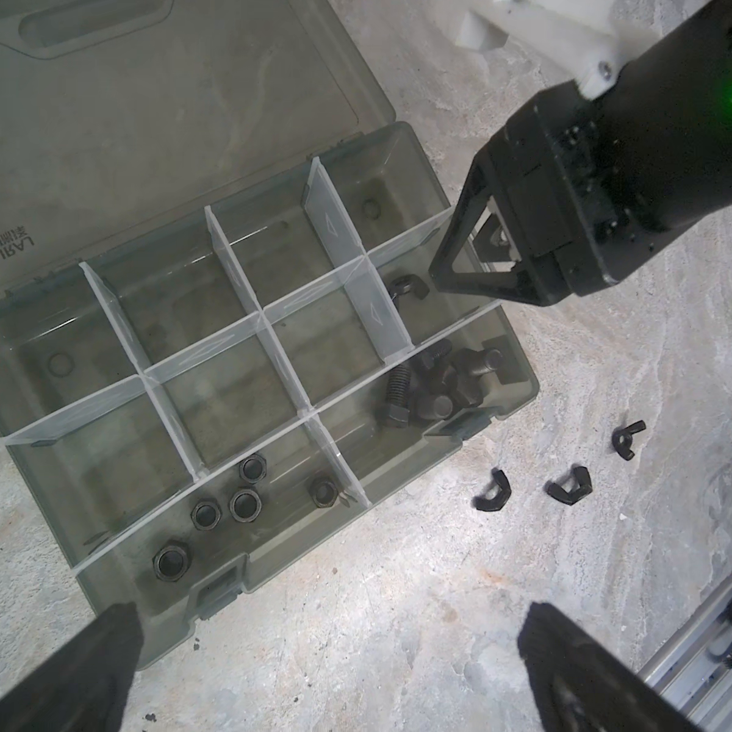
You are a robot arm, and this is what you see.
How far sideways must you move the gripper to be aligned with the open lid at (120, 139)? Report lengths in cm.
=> 14.6 to the left
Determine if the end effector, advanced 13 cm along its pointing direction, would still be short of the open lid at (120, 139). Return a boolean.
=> true
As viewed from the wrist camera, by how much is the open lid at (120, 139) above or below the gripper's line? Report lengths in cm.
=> 10.1 up
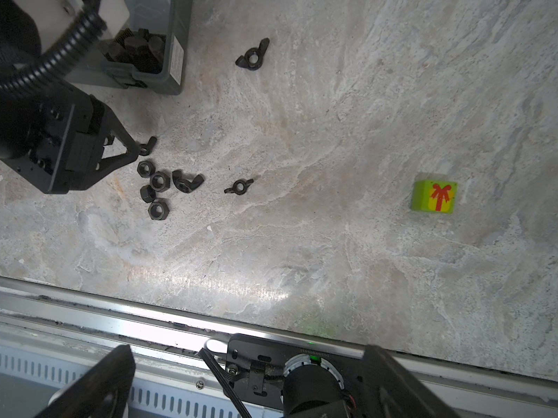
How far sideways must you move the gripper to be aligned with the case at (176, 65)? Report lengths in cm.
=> 8.1 to the left
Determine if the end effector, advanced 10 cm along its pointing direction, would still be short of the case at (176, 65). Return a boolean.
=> true
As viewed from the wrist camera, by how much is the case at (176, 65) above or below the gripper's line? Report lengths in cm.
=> 11.5 up
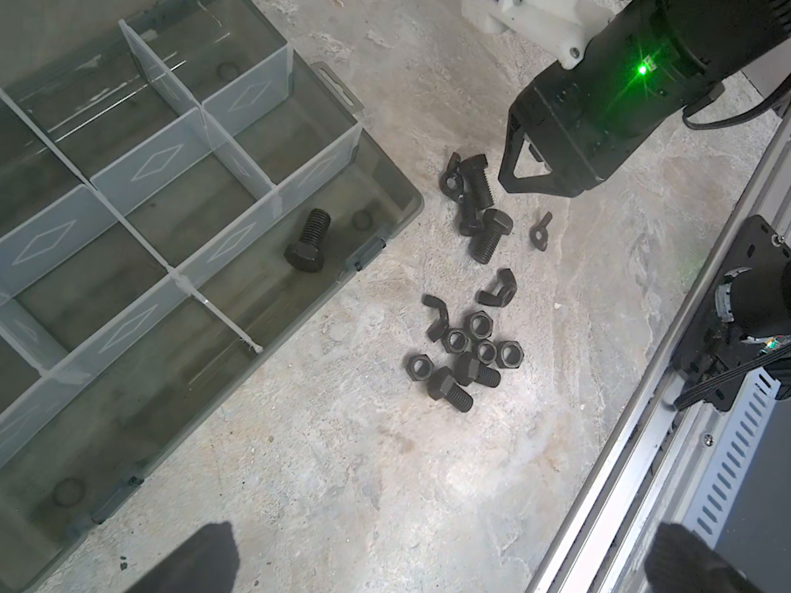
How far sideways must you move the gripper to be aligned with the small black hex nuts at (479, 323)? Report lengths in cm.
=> 2.6 to the right
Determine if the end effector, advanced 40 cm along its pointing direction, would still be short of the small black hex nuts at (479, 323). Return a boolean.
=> false
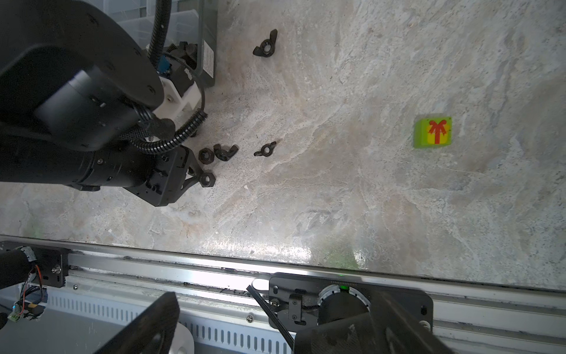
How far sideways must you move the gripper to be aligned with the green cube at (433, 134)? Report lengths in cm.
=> 17.5 to the right
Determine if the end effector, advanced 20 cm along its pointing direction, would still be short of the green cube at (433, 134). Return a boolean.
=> false
